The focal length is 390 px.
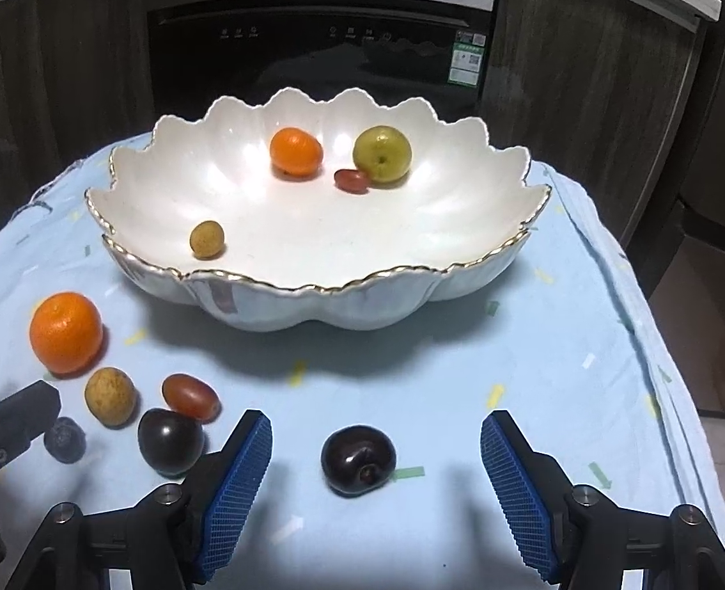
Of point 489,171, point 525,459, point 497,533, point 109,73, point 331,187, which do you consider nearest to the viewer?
point 525,459

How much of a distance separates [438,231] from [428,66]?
38.0 centimetres

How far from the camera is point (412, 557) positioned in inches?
4.74

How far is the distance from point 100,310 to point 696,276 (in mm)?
755

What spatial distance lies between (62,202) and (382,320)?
1.146 ft

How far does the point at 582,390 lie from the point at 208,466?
18.0 centimetres

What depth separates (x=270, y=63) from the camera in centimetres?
54.8

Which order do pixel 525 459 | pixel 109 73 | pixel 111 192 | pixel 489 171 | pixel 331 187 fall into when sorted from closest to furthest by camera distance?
pixel 525 459 → pixel 111 192 → pixel 489 171 → pixel 331 187 → pixel 109 73

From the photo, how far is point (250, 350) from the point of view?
193mm

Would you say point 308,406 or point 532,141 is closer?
point 308,406

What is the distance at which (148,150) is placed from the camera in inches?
9.76

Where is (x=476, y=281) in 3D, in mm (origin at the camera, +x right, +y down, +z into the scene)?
(52, -6, 176)

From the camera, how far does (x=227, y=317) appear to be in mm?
154

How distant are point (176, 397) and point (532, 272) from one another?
22.8 cm

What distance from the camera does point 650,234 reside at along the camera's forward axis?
0.537 m

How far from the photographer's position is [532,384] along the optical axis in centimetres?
18.2

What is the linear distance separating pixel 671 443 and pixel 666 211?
1.742 feet

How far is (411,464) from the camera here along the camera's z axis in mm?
151

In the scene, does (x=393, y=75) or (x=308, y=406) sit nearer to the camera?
(x=308, y=406)

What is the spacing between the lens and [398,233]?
26.9 cm

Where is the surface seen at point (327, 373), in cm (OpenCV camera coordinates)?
(-1.7, 3.7, 18.6)

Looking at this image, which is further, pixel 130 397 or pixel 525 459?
pixel 130 397

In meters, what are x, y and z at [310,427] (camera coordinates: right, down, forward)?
(-0.023, 0.057, 0.163)
